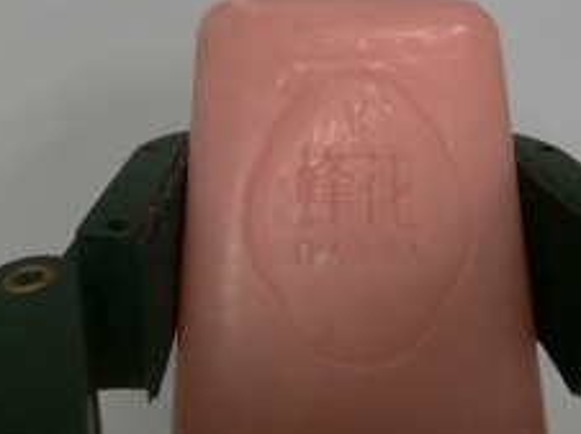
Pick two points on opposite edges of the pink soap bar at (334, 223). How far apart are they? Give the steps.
True size ≈ 4.8 cm
Opposite edges: (186, 223), (518, 223)
Size in the image = 518 - 186 = 332 px
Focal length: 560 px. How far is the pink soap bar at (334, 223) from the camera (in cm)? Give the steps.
Depth = focal length · true size / size in the image = 560 · 4.8 / 332 = 8.1 cm
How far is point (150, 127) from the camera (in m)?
0.180
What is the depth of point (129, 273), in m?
0.068
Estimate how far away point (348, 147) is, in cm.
8.1
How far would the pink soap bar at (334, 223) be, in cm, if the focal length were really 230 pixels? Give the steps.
Depth = focal length · true size / size in the image = 230 · 4.8 / 332 = 3.3 cm
